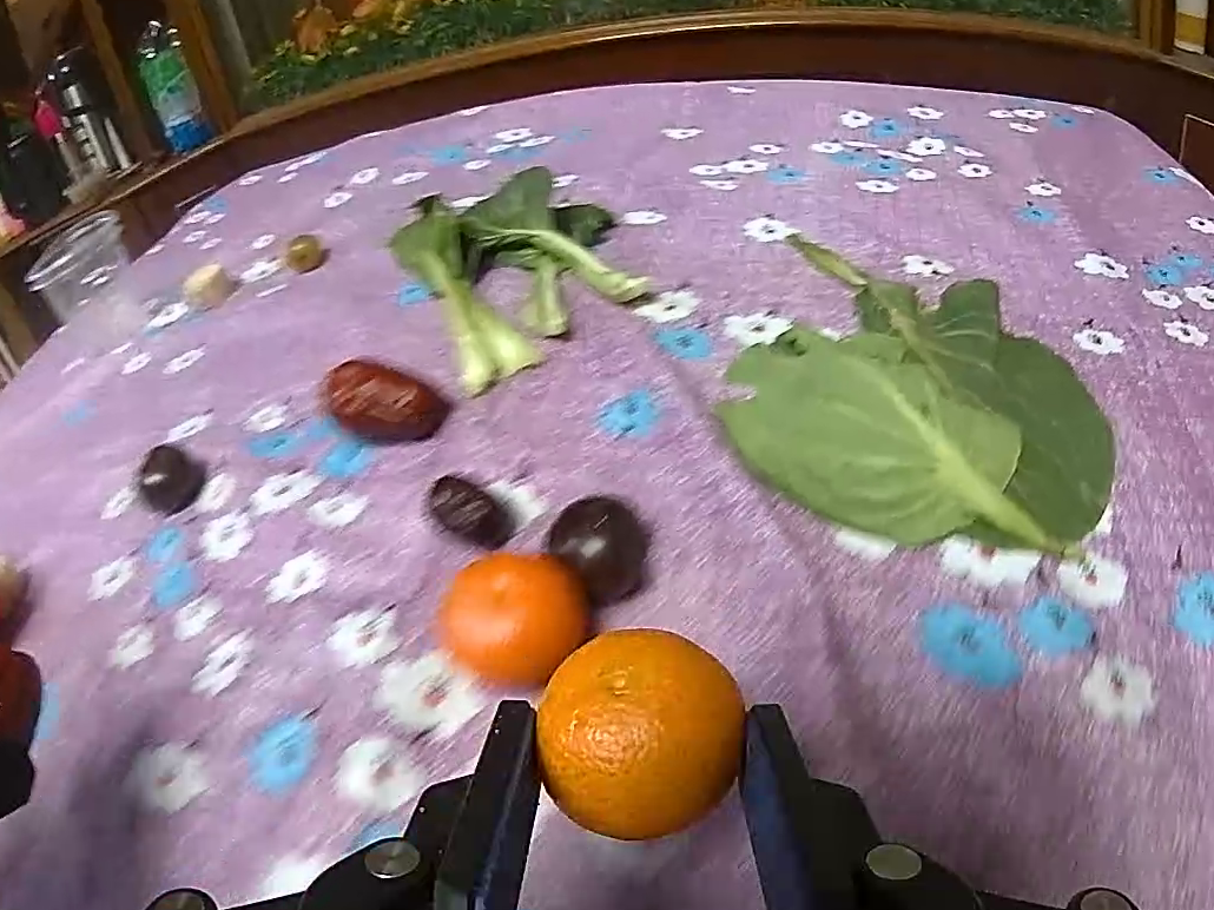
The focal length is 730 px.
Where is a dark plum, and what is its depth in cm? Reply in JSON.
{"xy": [600, 547], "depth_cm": 17.9}
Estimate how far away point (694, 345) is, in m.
0.264
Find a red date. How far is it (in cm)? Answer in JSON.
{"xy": [386, 403], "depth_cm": 24.0}
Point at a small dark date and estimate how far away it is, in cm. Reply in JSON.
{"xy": [468, 509], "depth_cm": 20.1}
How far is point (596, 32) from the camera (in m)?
0.994
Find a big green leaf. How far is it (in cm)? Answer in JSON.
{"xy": [928, 429], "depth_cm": 19.5}
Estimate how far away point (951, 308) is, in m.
0.246
